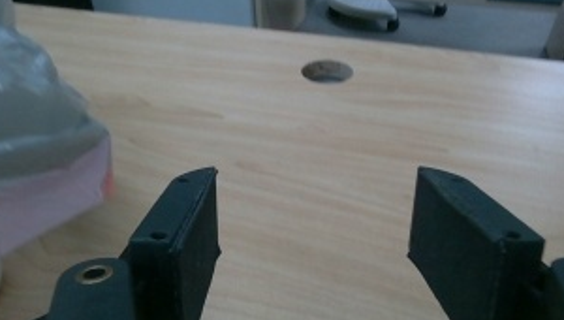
The spot at 348,10 and the spot at 21,264 differ in depth, and the closer of them is the spot at 21,264.
The spot at 517,6 and the spot at 546,112 differ in depth, and the closer of them is the spot at 546,112.
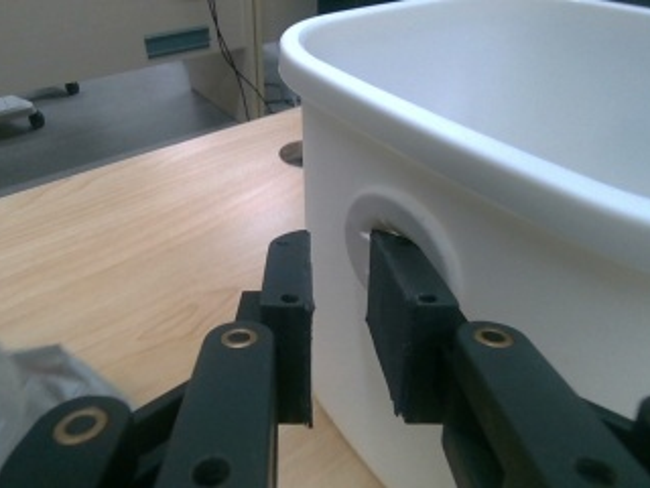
The spot at 421,198 and the spot at 128,371 differ in depth, and the closer of them is the spot at 421,198.
The spot at 567,253 and the spot at 126,336 differ in depth, and the closer of them is the spot at 567,253.
